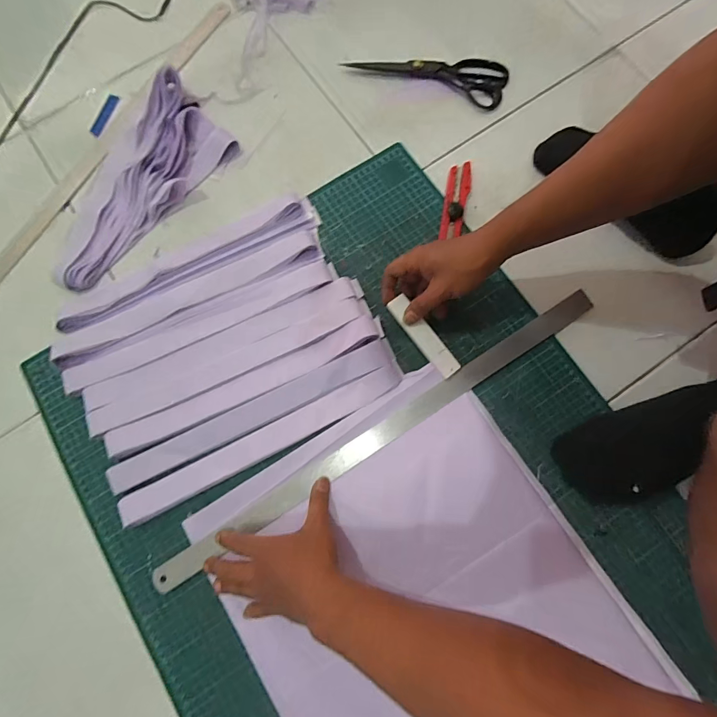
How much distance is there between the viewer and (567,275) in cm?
50.1

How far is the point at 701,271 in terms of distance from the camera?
1.592 ft

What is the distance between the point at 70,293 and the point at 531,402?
0.612m

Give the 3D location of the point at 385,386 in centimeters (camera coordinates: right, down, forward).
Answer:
(3.4, 3.4, 46.1)

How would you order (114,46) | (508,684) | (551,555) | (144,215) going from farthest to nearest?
(114,46) → (144,215) → (551,555) → (508,684)

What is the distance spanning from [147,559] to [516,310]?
0.545 m

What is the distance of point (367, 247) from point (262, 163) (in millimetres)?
196

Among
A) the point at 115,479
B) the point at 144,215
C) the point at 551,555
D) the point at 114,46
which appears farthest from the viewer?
the point at 114,46

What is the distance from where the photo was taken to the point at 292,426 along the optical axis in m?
0.465

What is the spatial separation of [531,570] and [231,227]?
559 millimetres

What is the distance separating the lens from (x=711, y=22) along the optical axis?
550mm

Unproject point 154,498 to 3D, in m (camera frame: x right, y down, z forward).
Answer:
(-0.238, 0.164, 0.449)

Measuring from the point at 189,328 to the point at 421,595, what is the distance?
1.374 ft

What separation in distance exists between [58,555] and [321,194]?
0.592m

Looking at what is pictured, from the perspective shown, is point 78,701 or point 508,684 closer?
point 508,684

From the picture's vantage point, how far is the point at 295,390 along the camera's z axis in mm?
466

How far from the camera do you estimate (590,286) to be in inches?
19.47

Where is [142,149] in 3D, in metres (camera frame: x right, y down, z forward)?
(-0.306, -0.298, 0.553)

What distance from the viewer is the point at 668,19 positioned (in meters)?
0.572

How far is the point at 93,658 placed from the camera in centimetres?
45.7

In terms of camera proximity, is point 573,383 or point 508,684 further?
point 573,383

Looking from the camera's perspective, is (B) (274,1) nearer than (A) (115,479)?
No

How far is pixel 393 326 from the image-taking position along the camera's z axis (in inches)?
19.31
